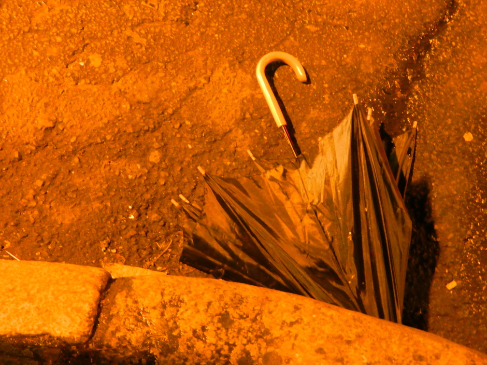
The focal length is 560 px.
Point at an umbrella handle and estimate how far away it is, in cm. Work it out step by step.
Location: (267, 87)
Opposite edges: (278, 126), (280, 52)
Apparent size = sqrt((280 - 278)^2 + (126 - 52)^2) = 74 px
Real size: about 14.1 cm
Distance from the camera = focal length * real size / apparent size = 560 * 14.1 / 74 = 106.7 cm
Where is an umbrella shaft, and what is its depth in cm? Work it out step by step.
Location: (290, 141)
Opposite edges: (283, 125), (297, 158)
Apparent size = sqrt((297 - 283)^2 + (158 - 125)^2) = 36 px
Real size: about 6.5 cm
Distance from the camera = focal length * real size / apparent size = 560 * 6.5 / 36 = 101.1 cm
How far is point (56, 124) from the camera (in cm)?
108.3
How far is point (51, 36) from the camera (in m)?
1.101
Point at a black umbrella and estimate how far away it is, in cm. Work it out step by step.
Location: (314, 222)
Opposite edges: (186, 243), (404, 208)
Apparent size = sqrt((404 - 186)^2 + (243 - 208)^2) = 221 px
Real size: about 36.6 cm
Distance from the camera = focal length * real size / apparent size = 560 * 36.6 / 221 = 92.7 cm
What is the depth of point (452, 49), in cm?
113.3
